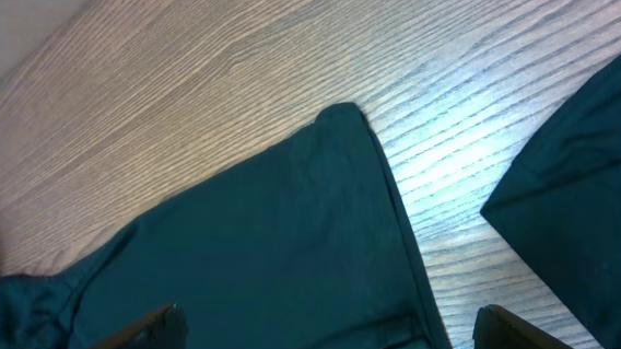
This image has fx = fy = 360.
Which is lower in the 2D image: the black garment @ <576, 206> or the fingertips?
the fingertips
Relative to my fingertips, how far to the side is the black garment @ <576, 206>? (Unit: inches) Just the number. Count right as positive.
5.9
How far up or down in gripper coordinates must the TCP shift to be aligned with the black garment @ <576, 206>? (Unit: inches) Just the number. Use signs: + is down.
1.0
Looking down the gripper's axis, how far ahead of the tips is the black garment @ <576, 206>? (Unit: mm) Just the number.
120
